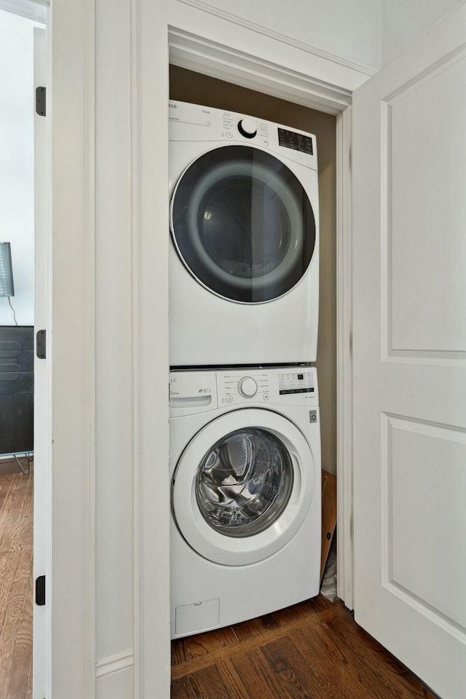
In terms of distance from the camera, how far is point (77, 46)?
3.08ft

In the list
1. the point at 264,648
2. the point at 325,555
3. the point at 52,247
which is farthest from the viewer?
the point at 325,555

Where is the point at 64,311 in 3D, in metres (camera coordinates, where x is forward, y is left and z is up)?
(0.94, 0.41, 0.09)

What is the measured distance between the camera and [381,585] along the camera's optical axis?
1194mm

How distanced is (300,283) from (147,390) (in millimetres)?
678

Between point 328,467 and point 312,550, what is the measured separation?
38 centimetres

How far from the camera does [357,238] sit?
4.28ft

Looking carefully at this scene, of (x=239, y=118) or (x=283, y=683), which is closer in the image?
(x=283, y=683)

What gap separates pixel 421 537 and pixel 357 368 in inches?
20.9

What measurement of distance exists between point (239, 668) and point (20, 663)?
2.19ft

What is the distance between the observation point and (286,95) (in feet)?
4.41

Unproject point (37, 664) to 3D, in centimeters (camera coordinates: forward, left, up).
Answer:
(104, 53, -86)

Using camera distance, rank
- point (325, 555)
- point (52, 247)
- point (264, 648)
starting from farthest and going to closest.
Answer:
point (325, 555), point (264, 648), point (52, 247)

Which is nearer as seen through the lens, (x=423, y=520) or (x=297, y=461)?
(x=423, y=520)

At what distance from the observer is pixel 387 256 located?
3.90ft

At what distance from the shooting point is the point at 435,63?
103cm

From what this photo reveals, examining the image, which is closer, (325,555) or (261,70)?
(261,70)

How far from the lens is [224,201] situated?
127cm

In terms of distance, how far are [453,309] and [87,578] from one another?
115 centimetres

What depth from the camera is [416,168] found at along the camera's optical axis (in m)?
1.09

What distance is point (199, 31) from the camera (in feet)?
3.56

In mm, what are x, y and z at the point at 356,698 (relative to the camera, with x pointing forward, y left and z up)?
(1021, -329, -931)

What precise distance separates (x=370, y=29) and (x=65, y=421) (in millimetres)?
1649
